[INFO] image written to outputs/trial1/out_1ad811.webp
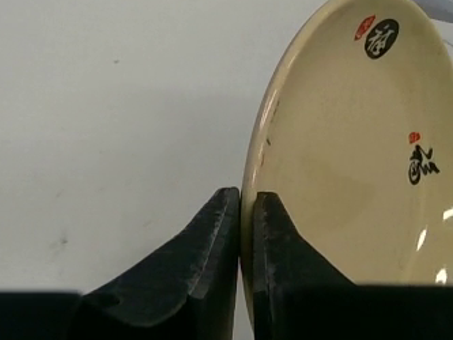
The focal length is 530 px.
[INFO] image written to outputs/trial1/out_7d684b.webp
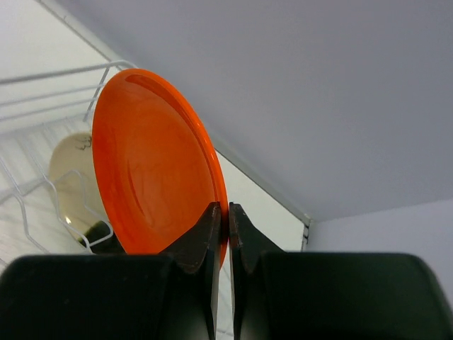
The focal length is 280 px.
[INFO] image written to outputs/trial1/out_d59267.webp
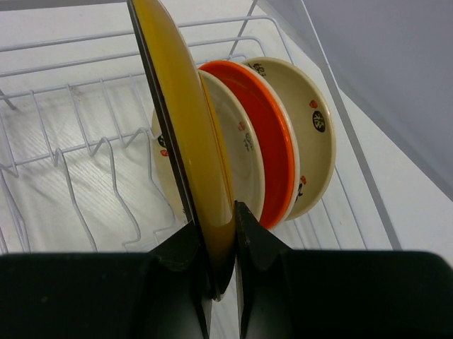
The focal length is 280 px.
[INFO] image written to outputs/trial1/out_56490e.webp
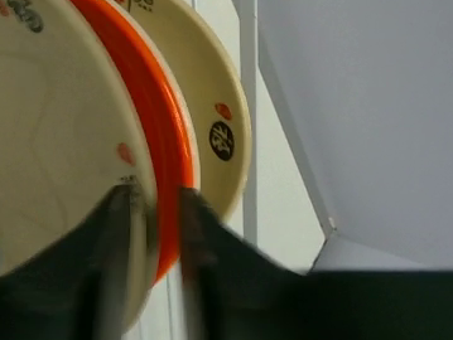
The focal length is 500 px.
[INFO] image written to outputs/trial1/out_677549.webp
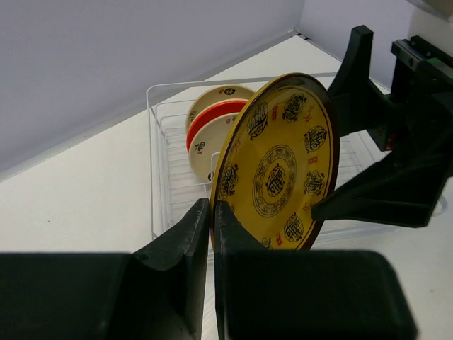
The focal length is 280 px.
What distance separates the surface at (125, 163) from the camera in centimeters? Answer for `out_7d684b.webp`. I'd estimate 20.9 cm.
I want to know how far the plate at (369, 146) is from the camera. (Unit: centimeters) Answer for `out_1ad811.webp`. 20.0 cm.
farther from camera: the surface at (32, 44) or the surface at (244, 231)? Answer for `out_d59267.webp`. It's the surface at (32, 44).
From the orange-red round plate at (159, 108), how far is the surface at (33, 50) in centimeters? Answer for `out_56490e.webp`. Around 4.6 cm, point to point.
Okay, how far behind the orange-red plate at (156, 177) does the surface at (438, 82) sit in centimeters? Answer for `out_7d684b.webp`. It's 17.2 cm deeper.
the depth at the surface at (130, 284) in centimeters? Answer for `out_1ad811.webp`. It's about 8.4 cm away.
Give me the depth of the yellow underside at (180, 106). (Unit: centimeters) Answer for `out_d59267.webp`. 8.2 cm.
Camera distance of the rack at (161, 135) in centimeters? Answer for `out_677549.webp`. Somewhere near 56.6 cm.
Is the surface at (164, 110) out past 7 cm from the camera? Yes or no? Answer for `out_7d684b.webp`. Yes.
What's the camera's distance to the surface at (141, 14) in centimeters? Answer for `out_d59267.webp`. Roughly 8.2 cm.
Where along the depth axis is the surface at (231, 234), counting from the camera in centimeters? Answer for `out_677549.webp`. 9.7 cm from the camera.
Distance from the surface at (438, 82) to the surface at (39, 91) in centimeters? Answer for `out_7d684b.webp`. About 52.7 cm.
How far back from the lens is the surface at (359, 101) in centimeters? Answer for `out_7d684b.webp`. Maybe 42.0 cm.
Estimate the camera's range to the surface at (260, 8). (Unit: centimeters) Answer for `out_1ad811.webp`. 53.4 cm.
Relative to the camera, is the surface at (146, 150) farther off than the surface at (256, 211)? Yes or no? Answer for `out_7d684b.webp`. No.
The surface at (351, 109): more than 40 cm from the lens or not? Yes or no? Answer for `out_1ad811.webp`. No.
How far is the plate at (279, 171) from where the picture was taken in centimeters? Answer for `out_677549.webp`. 20.6 cm, roughly.
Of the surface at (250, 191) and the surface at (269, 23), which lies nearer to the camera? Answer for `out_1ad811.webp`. The surface at (250, 191) is in front.
